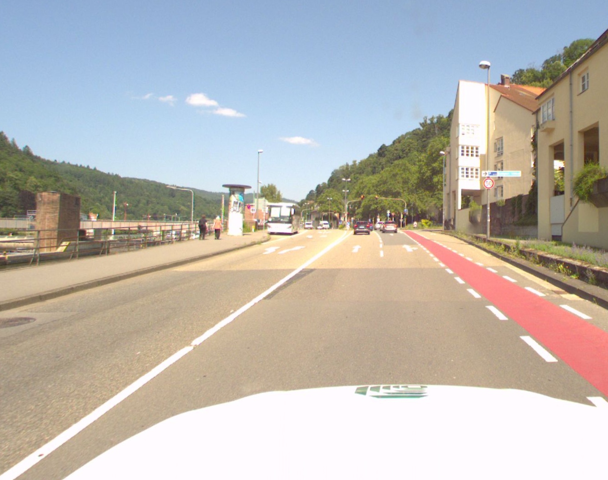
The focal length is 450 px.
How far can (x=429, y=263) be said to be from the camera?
14900 millimetres

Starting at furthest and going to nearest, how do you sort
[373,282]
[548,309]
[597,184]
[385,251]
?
1. [385,251]
2. [597,184]
3. [373,282]
4. [548,309]

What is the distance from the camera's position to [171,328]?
701 centimetres

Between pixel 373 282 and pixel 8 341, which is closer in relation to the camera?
pixel 8 341

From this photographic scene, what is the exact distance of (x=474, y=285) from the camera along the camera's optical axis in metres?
9.64

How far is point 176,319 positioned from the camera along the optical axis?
7643 millimetres

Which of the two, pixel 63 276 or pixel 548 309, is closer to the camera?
pixel 548 309

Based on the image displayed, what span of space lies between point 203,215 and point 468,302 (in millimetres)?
25232

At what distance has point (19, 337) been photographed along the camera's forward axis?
6907 millimetres

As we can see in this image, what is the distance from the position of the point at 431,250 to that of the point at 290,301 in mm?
13297

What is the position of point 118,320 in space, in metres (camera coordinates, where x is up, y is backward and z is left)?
(-1.25, -7.92, 2.86)

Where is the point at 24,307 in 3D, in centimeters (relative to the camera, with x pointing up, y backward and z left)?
(-122, -969, 515)

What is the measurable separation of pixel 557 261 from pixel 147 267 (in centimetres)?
1217

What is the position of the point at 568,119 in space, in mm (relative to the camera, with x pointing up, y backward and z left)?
(6458, -21843, -14428)

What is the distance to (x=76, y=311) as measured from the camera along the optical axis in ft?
29.2

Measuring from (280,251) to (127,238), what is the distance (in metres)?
6.93

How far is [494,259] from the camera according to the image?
1557 centimetres

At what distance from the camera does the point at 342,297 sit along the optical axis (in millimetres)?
8744

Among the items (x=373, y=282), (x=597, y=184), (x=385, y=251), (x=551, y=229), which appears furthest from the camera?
(x=551, y=229)

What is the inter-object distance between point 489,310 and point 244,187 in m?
34.2

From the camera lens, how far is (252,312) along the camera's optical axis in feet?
25.2

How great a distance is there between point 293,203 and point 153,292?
1733 inches

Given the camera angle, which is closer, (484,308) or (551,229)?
(484,308)
